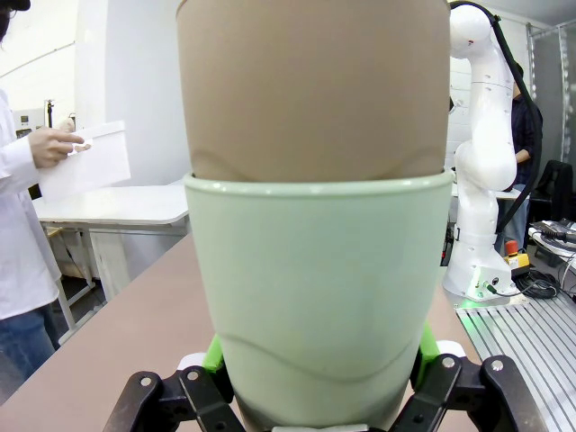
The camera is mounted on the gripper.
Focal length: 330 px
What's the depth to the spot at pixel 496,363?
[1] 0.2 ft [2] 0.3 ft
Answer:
2
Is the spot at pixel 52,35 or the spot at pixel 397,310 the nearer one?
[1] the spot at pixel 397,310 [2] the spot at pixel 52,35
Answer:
1
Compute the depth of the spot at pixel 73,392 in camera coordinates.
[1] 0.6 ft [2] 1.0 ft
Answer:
2
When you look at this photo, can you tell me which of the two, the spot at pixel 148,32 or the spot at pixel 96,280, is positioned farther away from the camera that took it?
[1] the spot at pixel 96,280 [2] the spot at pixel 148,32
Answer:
1
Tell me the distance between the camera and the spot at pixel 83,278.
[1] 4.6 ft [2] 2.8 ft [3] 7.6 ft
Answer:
3
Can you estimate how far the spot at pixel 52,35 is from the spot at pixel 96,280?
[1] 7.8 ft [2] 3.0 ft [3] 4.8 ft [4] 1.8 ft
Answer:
1
